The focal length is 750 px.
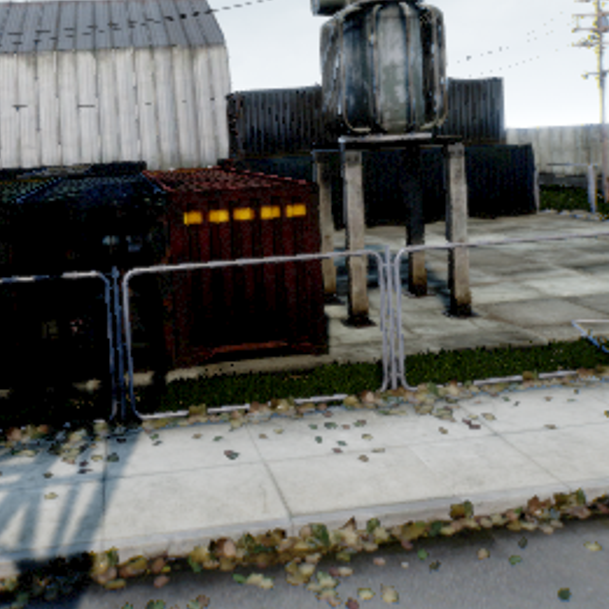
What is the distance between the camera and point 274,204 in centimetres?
1272

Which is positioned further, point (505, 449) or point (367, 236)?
point (367, 236)

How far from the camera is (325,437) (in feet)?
32.7

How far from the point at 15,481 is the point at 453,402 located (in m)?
5.80

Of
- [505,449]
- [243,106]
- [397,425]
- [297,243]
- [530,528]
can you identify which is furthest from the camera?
[243,106]

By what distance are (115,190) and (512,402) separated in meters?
9.04

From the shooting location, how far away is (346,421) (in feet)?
34.4

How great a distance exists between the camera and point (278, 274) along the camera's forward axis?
12999 millimetres

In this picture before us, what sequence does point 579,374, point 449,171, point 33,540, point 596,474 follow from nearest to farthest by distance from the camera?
point 33,540
point 596,474
point 579,374
point 449,171

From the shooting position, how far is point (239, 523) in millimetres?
7896

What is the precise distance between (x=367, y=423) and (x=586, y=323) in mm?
6596

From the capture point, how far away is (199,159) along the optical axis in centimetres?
5367

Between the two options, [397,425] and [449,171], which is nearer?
[397,425]

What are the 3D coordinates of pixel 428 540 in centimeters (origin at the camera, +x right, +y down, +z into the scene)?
(113, 219, 802)

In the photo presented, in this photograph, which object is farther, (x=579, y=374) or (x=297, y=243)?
(x=297, y=243)

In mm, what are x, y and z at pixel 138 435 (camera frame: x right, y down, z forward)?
(-2243, 1647, 10118)

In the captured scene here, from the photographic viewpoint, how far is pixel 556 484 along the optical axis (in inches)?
342

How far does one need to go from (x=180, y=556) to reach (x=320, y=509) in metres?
1.49

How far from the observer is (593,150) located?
42.6m

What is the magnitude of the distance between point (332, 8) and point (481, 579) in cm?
1311

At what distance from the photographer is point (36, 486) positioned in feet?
28.5

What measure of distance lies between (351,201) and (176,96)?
42.2 metres

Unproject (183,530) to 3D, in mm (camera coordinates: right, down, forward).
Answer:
(-1249, 2149, 7760)
